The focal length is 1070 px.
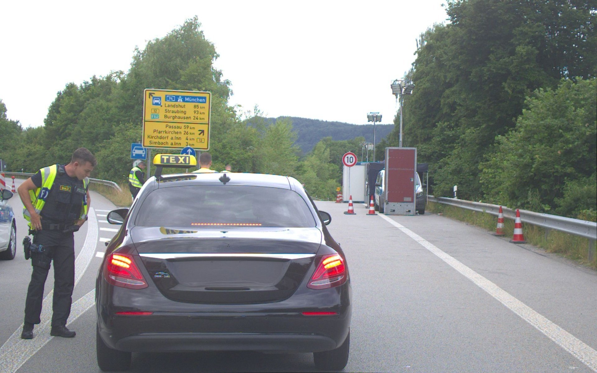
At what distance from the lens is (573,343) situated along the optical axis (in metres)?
9.72

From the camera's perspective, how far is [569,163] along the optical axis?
2501cm

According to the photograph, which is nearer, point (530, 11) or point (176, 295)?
point (176, 295)

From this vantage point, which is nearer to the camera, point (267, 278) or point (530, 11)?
point (267, 278)

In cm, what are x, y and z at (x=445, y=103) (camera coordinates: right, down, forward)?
(856, -454, 6131)

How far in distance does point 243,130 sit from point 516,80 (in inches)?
933

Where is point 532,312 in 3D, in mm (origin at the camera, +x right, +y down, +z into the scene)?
(2617, 1427, 11817)

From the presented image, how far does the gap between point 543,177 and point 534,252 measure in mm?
5579

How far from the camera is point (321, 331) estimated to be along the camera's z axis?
692 cm

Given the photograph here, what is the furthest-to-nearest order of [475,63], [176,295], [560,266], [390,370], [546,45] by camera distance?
1. [475,63]
2. [546,45]
3. [560,266]
4. [390,370]
5. [176,295]

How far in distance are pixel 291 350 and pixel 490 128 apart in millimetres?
37861

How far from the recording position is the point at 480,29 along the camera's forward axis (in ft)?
141

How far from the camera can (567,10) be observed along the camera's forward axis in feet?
136

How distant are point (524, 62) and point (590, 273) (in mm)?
25313

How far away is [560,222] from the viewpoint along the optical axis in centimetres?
2208

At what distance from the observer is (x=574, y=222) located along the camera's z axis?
2048 cm

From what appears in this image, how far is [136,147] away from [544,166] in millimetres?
41132

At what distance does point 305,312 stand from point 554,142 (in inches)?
787

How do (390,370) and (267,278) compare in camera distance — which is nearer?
(267,278)

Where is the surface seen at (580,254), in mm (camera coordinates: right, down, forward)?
(5408, 1353, 20309)

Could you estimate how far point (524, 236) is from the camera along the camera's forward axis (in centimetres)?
2414

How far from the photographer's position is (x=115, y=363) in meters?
7.58

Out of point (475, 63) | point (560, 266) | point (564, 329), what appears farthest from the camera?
point (475, 63)
